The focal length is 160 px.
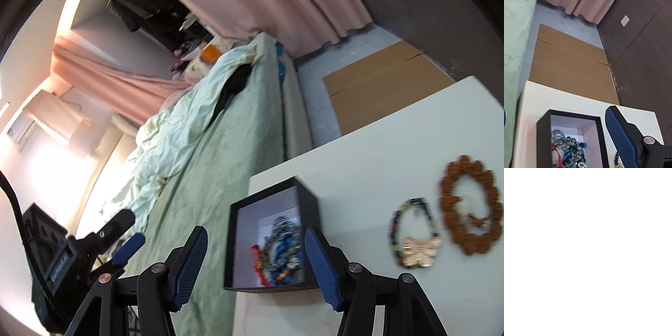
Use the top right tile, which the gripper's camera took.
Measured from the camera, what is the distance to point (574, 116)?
270 mm

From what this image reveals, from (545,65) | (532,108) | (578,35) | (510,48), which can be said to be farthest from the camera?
(578,35)

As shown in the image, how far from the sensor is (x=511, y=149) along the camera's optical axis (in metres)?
0.225

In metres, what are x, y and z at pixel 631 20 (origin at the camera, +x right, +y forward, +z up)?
(0.403, 1.294, 0.537)

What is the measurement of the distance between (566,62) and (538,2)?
0.850m

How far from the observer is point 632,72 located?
3.815 ft

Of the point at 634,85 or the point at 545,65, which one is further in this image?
the point at 634,85

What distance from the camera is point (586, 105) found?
373 millimetres

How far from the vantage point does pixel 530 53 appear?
3.224 feet

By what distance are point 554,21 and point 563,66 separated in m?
0.573

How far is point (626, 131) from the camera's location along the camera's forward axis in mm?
91

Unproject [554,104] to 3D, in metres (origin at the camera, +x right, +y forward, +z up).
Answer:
(-0.068, 0.323, -0.044)

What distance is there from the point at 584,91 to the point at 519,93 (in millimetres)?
762

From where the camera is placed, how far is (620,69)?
1.288 metres

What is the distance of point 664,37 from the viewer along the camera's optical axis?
3.154ft

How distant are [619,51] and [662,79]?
541 millimetres

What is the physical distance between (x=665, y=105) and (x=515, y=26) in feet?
2.818

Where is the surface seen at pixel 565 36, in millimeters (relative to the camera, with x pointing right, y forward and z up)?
(-188, 1341, 415)

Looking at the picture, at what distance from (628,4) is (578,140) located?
141.5 cm

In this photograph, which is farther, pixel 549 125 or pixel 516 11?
pixel 516 11

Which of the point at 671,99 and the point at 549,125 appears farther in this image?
the point at 671,99

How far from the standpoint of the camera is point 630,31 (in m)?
1.271

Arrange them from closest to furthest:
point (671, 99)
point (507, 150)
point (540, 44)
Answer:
point (507, 150) → point (671, 99) → point (540, 44)
